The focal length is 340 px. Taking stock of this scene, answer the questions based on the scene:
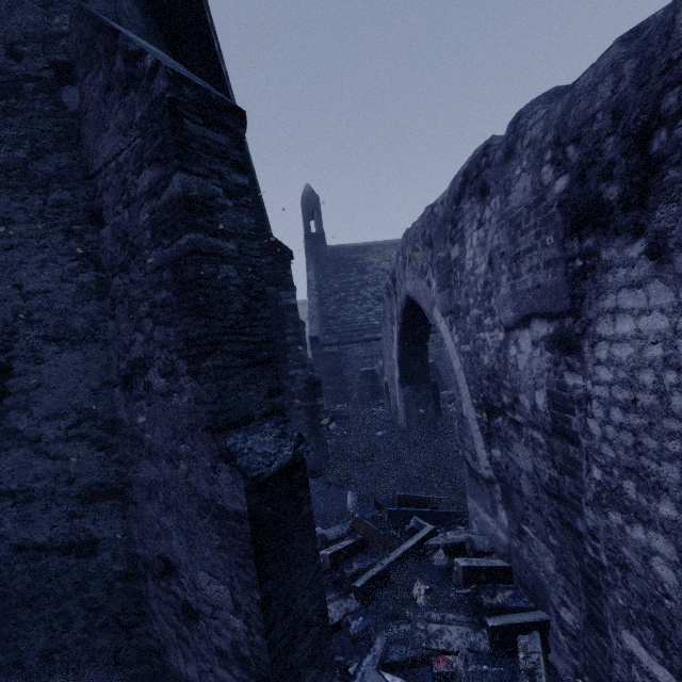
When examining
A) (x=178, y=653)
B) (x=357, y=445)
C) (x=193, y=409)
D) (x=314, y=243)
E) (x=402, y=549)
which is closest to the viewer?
(x=193, y=409)

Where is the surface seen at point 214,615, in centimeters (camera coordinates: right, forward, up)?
(-94, 255, -205)

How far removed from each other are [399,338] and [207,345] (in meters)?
6.70

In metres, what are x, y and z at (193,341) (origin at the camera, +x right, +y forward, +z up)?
(-1.07, 2.47, 0.00)

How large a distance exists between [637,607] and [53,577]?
4541 mm

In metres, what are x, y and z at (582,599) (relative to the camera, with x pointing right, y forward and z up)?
(1.76, 2.49, -1.89)

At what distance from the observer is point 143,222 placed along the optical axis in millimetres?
2713

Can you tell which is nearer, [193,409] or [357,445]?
[193,409]

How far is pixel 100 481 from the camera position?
3180mm

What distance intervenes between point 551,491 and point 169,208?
141 inches

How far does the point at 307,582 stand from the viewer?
260 cm

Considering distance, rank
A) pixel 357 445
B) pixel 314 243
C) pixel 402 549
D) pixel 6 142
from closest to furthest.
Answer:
pixel 6 142, pixel 402 549, pixel 357 445, pixel 314 243

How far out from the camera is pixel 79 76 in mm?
3092

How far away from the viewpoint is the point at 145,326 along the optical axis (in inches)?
112

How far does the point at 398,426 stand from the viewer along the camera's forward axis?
9.46m

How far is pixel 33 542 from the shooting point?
3.14 meters

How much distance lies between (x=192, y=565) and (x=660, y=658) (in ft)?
9.77

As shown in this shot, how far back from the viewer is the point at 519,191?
8.46 ft

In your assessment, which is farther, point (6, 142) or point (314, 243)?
point (314, 243)

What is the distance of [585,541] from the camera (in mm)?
2305

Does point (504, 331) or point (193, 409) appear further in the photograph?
point (504, 331)

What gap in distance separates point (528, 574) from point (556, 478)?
137 cm

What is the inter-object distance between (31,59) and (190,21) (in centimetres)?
197
